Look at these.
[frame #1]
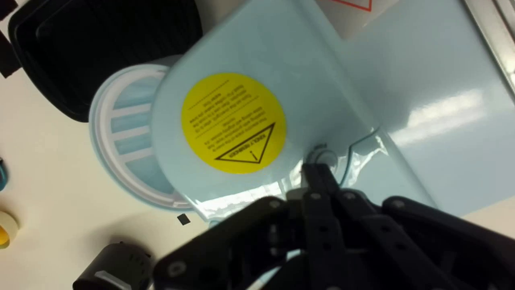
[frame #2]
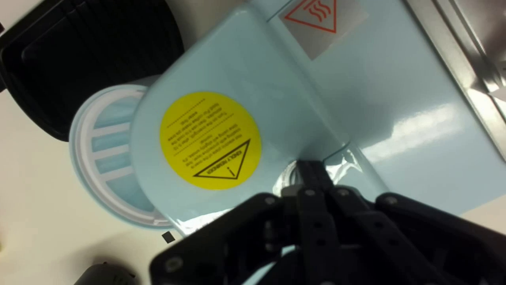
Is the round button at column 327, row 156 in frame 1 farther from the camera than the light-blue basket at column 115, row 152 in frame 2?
no

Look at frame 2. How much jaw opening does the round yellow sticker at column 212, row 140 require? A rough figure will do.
approx. 64 millimeters

